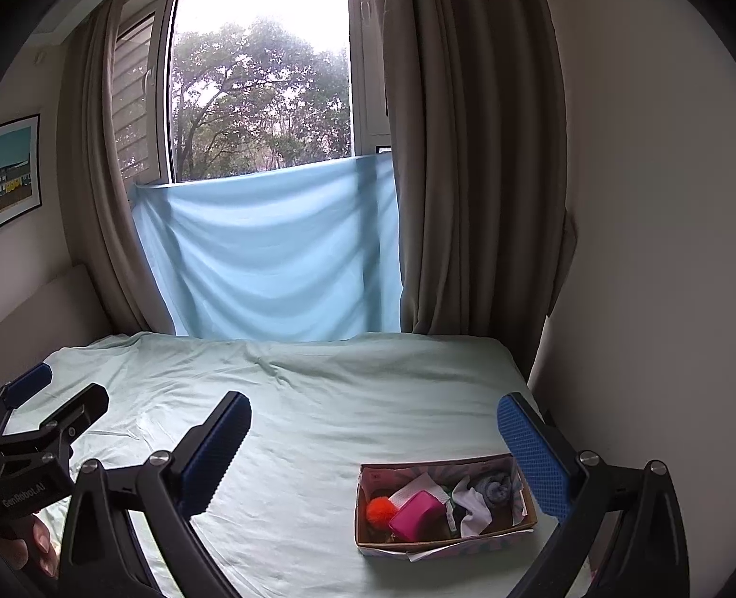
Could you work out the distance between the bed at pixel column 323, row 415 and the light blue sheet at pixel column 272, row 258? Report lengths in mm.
Approximately 665 mm
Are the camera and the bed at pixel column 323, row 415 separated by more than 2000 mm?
No
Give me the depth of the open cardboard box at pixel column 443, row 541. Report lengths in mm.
Approximately 332 mm
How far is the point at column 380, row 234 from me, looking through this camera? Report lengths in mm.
Approximately 1062 mm
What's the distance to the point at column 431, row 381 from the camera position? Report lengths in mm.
Approximately 794 mm
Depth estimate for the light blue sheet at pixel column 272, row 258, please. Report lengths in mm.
Approximately 1117 mm
